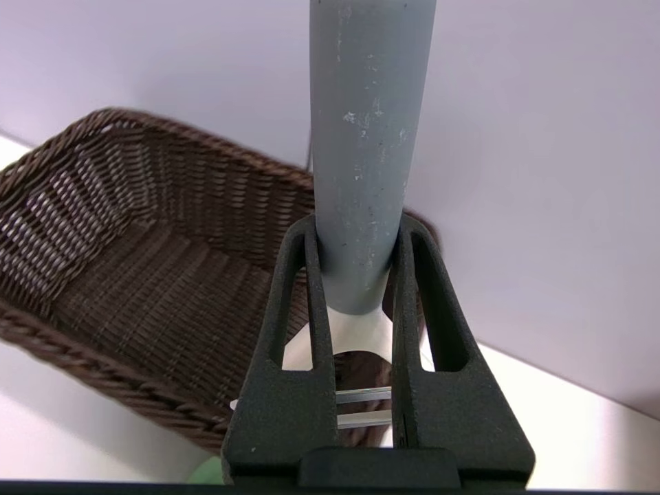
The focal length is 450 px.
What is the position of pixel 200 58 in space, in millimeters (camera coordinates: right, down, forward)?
(-90, -131, 305)

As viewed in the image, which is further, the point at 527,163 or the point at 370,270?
the point at 527,163

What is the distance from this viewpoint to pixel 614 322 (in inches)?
12.41

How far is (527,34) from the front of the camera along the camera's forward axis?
0.219m

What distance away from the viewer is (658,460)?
33.9 centimetres

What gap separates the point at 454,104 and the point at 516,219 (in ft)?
0.287

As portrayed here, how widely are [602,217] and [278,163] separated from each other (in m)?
0.213

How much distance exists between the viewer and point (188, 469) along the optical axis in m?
0.286

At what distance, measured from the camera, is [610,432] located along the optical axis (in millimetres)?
349

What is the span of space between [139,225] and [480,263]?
0.290 meters

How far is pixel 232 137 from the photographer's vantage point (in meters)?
0.343

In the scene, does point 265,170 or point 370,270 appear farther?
point 265,170

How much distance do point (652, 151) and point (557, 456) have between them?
0.225 metres

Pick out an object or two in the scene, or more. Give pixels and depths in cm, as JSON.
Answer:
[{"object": "peeler", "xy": [366, 137], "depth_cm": 10.7}]

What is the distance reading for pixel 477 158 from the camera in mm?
274

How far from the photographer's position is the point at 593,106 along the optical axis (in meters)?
0.229

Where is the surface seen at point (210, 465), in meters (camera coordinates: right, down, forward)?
(-0.079, 0.143, 0.286)

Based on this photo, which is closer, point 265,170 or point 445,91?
point 445,91
